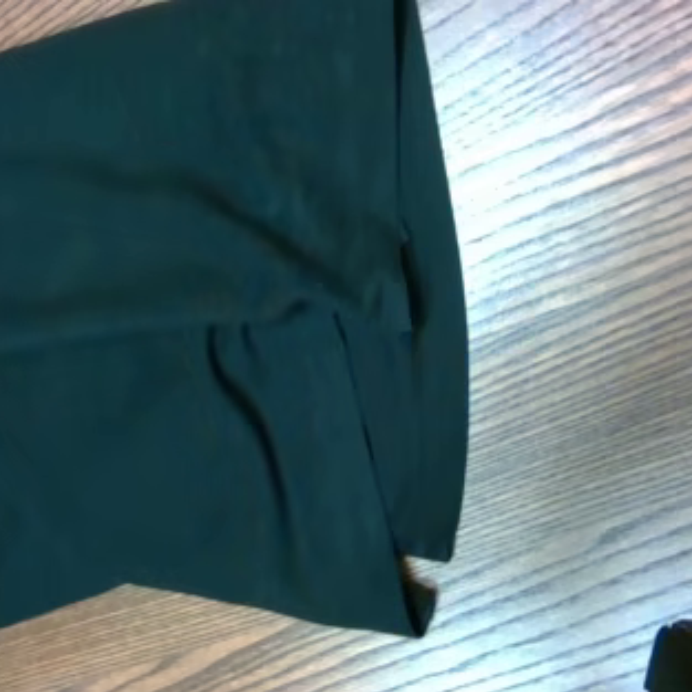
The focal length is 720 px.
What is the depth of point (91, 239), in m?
0.34
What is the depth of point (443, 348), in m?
0.31
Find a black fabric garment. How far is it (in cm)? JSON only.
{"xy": [45, 363], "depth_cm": 36.4}
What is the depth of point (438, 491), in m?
0.32
